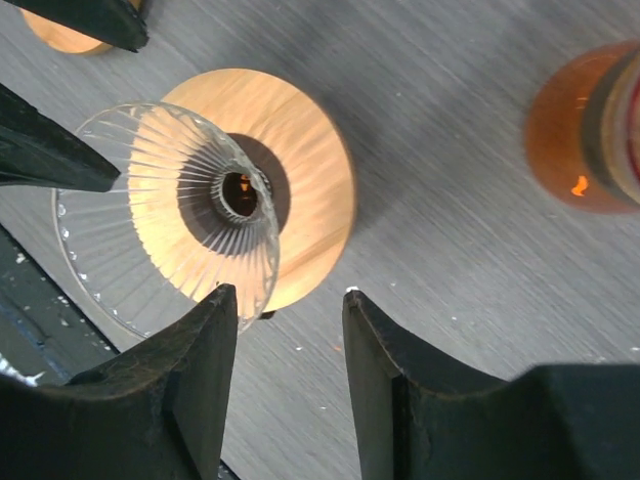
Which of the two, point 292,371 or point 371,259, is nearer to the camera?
point 371,259

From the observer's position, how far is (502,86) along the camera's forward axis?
0.859 ft

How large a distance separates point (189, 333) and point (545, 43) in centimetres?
25.4

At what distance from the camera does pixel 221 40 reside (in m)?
0.299

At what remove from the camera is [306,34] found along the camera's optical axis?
284mm

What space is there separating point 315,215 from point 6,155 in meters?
0.122

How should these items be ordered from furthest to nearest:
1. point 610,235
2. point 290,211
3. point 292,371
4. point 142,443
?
point 292,371 > point 610,235 > point 290,211 > point 142,443

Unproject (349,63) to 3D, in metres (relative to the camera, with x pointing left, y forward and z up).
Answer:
(-0.018, 0.281, 0.111)

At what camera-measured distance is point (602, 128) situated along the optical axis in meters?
0.163

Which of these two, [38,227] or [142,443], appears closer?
[142,443]

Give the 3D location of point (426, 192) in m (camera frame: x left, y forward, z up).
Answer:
(-0.067, 0.284, 0.030)

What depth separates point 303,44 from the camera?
286 millimetres

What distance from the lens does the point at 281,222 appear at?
0.693 ft

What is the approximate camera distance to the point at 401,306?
11.91 inches

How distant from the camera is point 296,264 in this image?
0.213 meters

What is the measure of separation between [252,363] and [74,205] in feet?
0.612

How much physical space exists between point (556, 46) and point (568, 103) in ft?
0.206

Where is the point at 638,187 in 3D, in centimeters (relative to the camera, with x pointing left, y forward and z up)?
(-10.4, 14.9, 1.7)

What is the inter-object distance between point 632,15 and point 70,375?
485mm

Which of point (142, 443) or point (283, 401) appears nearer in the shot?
point (142, 443)

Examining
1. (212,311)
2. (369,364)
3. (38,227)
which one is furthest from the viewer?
(38,227)

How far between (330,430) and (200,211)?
205 mm

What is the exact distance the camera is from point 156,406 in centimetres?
6.1
